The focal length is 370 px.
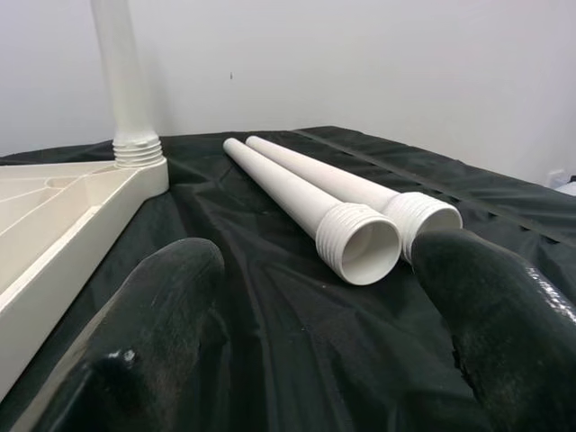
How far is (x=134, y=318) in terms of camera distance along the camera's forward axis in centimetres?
6.2

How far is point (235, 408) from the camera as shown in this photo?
0.458ft

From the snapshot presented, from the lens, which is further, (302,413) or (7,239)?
(7,239)

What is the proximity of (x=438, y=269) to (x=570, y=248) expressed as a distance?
0.243 m

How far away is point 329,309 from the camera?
0.190 meters

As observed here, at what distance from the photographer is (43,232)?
0.262 meters

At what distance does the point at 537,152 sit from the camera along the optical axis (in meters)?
0.874

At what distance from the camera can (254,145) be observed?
18.55 inches

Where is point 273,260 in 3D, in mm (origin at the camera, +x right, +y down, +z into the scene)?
(-9, 32, 237)

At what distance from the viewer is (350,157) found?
0.510 metres

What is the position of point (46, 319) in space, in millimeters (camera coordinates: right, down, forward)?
(-123, 56, 186)

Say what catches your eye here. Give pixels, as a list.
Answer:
- loose legs (359,238)

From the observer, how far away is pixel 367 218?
199mm

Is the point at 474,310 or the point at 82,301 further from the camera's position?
the point at 82,301

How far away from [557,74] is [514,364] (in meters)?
1.032

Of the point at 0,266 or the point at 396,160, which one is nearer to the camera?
the point at 0,266

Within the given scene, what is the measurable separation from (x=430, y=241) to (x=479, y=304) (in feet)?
0.074
